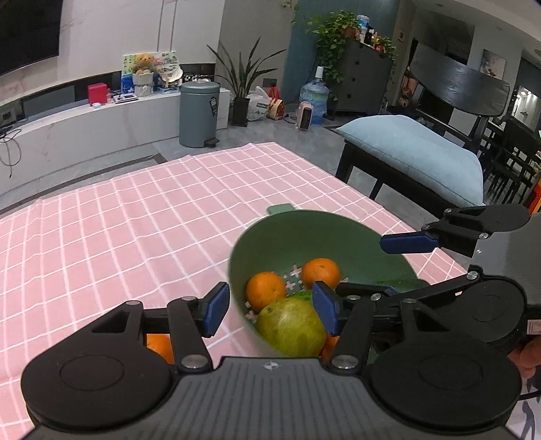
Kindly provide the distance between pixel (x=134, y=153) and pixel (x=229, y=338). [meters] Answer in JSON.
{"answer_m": 1.477}

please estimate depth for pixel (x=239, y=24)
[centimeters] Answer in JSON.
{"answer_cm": 158.6}

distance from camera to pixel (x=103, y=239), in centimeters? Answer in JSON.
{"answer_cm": 30.7}

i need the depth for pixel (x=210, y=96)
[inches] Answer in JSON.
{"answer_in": 53.0}

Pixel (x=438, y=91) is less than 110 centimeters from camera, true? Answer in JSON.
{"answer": true}

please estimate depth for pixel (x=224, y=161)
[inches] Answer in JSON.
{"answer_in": 21.1}

